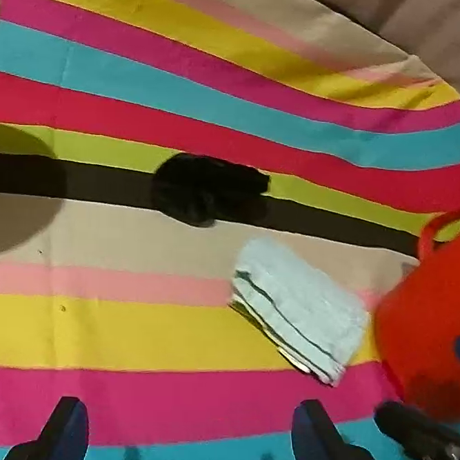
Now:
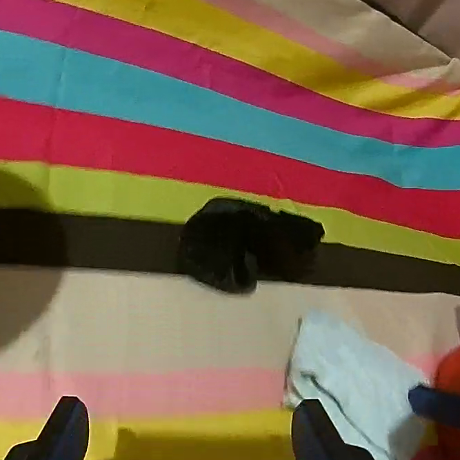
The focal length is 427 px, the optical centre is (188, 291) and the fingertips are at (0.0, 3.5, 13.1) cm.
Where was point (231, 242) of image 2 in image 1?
[191, 181]
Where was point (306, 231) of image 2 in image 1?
[256, 180]
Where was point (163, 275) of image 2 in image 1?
[140, 209]
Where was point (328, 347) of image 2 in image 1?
[263, 256]
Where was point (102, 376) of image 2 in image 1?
[89, 270]
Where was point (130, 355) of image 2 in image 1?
[111, 258]
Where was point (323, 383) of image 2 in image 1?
[256, 281]
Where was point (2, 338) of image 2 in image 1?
[15, 240]
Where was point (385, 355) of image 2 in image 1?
[321, 276]
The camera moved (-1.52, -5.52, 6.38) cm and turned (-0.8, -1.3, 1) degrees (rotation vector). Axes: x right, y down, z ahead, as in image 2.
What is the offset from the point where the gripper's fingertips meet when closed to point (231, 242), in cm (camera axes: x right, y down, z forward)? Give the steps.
In image 1: (191, 181)
Lens distortion: small
Without the rotation = (191, 181) rotated by (0.8, 1.3, -1) degrees = (199, 174)
Shift in y = 174 − 242 = -68 px
Pixels from centre = 174 − 291 = -117 px
Depth = (focal length × move down − pixels from centre × move ahead) ÷ shift = (427 × (-5.52) − (-117) × 6.38) ÷ (-68) = (-2357.04 − (-746.46)) ÷ (-68) = -1610.58 ÷ (-68) = 23.7 cm
Right of the camera = (x − centre x) × depth ÷ focal length = (231 − 188) × 23.7 ÷ 427 = 2.4 cm
Down from the camera = (y − centre y) × depth ÷ focal length = (242 − 291) × 23.7 ÷ 427 = -2.7 cm
From the fingertips = (right, down, depth) − fingertips = (2.4, -2.7, 23.7) − (0.0, 3.5, 13.1) = (2.4, -6.2, 10.6) cm
Would the fingertips close on that exact spot? no
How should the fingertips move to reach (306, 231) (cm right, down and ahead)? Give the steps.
In image 1: (256, 180)
Lens distortion: small
Without the rotation = (256, 180) rotated by (0.8, 1.3, -1) degrees = (264, 172)
Shift in y = 172 − 231 = -59 px
Pixels from centre = 172 − 291 = -119 px
Depth = (focal length × move down − pixels from centre × move ahead) ÷ shift = (427 × (-5.52) − (-119) × 6.38) ÷ (-59) = (-2357.04 − (-759.22)) ÷ (-59) = -1597.82 ÷ (-59) = 27.1 cm
Right of the camera ≈ 7.8 cm
Down from the camera ≈ -4.0 cm
From the fingertips = (right, down, depth) − fingertips = (7.8, -4.0, 27.1) − (0.0, 3.5, 13.1) = (7.8, -7.5, 14.0) cm
Would the fingertips close on that exact spot? no
